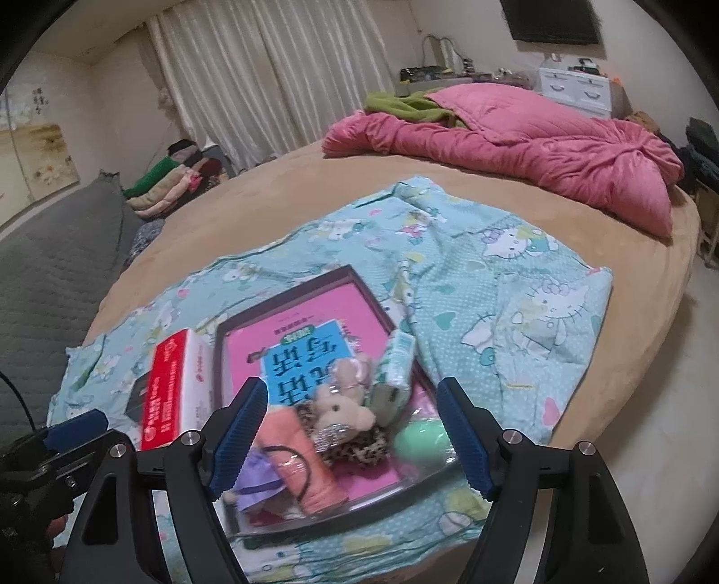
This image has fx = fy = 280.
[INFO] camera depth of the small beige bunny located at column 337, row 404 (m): 0.215
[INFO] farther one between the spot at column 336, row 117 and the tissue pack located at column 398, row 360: spot at column 336, row 117
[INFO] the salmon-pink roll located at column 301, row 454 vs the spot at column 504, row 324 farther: spot at column 504, row 324
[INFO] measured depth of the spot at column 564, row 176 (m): 0.411
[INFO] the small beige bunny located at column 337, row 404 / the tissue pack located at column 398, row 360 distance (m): 0.061
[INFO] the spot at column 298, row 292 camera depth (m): 0.406
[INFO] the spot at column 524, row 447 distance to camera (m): 0.066
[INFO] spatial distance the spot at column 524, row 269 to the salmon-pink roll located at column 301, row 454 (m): 0.344
